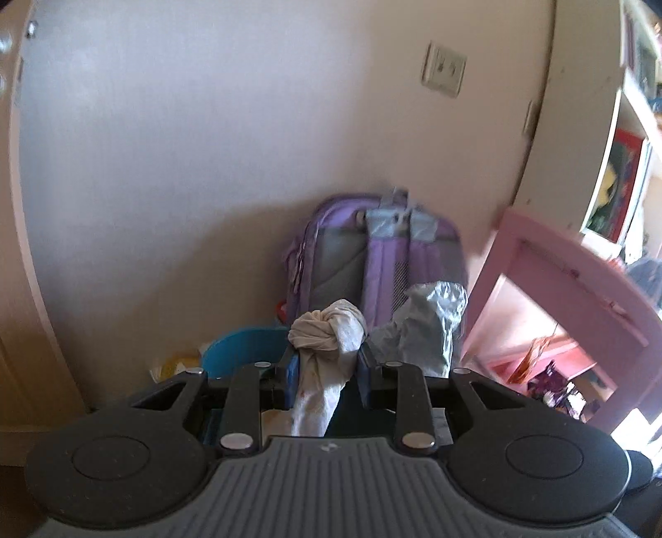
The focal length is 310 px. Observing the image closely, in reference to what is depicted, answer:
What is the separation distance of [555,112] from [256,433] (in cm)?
74.2

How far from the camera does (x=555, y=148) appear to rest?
18.48 inches

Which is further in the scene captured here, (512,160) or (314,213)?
(512,160)

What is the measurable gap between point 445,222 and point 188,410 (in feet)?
1.72

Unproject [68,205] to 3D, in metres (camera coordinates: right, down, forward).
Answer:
(-0.427, -0.124, 0.377)

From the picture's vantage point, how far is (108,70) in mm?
293

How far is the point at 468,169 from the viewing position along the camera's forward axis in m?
0.54

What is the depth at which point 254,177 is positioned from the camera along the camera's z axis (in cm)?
45.7

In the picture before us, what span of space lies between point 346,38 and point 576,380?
1400 millimetres

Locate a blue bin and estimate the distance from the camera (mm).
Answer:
[244, 347], 302 mm

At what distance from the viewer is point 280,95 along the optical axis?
0.40 meters

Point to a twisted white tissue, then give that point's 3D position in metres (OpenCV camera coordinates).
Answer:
(327, 335), at (0.001, 0.024, 0.131)

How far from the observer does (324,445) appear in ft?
0.20

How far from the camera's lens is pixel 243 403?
0.07 meters

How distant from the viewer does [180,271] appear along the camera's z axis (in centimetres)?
50.5

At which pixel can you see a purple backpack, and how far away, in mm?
(372, 256), 448 mm

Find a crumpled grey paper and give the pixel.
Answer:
[426,327]

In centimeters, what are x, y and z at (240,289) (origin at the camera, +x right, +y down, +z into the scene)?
(-15.4, 2.0, 55.5)

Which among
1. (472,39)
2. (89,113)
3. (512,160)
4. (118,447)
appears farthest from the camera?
(512,160)

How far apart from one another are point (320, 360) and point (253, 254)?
16.49 inches

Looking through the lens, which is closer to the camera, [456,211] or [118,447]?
[118,447]
